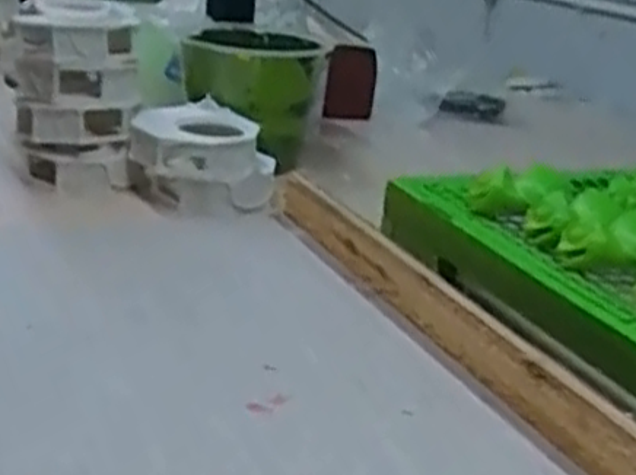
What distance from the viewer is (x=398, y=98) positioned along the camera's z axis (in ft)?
4.49

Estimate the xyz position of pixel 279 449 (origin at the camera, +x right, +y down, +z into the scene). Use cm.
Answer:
(-2.2, 12.0, 55.1)

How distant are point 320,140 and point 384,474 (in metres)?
0.71

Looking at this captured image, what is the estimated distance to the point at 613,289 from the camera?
2.198 ft

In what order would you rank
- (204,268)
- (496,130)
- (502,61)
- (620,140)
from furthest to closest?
(502,61), (620,140), (496,130), (204,268)

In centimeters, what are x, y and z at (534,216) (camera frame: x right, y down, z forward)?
(15.8, -1.6, 71.9)

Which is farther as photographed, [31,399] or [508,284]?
[508,284]

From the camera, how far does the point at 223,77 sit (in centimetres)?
98.2

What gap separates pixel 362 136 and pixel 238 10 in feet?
0.79

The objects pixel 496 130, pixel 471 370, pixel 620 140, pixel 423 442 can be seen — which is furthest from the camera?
pixel 620 140

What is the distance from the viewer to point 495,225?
0.76m

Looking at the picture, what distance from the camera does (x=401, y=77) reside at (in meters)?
1.37

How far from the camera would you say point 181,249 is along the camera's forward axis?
0.79 meters

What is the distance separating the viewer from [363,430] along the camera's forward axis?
58.5 centimetres

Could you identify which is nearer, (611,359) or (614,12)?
(611,359)

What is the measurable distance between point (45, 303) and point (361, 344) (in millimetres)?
220

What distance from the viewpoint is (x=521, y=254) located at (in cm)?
70.9

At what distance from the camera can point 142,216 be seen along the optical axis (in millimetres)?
889

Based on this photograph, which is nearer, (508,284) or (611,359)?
(611,359)

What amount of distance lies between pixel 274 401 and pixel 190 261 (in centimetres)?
20.3

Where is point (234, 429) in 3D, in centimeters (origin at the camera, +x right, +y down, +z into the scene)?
(-4.8, 11.1, 56.0)

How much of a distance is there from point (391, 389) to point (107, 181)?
0.41 metres

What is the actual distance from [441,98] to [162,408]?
0.90 m
